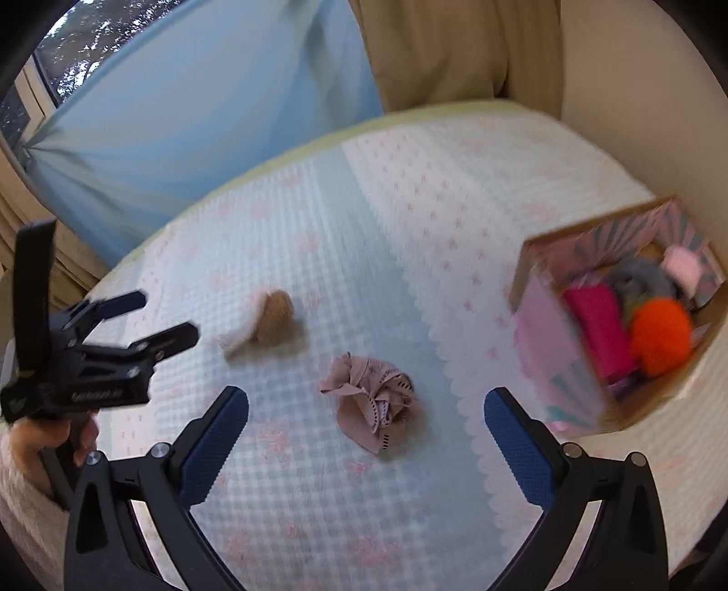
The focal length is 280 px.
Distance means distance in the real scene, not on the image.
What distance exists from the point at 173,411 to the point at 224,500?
150 millimetres

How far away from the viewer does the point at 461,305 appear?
28.0 centimetres

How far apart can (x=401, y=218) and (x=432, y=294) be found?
0.127m

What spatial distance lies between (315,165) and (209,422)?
524 mm

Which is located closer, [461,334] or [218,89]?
[461,334]

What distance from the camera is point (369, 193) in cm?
40.4

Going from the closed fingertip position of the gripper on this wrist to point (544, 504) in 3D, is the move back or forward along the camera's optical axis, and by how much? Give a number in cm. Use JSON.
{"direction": "back", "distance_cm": 7.4}

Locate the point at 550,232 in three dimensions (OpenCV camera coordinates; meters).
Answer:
(0.150, -0.061, 0.186)

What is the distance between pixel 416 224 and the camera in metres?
0.350

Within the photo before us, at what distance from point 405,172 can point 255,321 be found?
0.318 metres

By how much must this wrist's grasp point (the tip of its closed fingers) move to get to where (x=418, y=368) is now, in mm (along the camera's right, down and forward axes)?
(49, 20, 132)

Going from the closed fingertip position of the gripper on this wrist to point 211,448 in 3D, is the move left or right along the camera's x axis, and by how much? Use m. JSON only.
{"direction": "left", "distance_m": 0.053}

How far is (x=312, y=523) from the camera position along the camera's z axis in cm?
20.6

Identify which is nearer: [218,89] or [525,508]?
[525,508]

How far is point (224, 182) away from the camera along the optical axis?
74.6 cm

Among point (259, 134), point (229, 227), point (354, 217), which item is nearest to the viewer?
point (354, 217)

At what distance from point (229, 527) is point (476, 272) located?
403 millimetres

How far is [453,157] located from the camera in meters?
0.405

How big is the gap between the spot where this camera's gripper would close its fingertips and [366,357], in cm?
15.2

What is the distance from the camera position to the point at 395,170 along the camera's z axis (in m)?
0.419

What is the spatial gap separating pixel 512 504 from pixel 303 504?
0.192 m

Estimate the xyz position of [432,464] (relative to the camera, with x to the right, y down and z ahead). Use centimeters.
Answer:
(5.8, 13.6, 21.3)

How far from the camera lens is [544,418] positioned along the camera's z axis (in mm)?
203

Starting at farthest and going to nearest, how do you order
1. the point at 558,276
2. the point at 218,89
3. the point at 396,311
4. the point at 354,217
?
1. the point at 218,89
2. the point at 354,217
3. the point at 396,311
4. the point at 558,276

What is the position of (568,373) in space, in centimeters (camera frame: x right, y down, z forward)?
(15.3, 4.9, 16.8)

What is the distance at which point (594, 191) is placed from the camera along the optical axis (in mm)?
303

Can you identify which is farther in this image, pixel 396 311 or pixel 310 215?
pixel 310 215
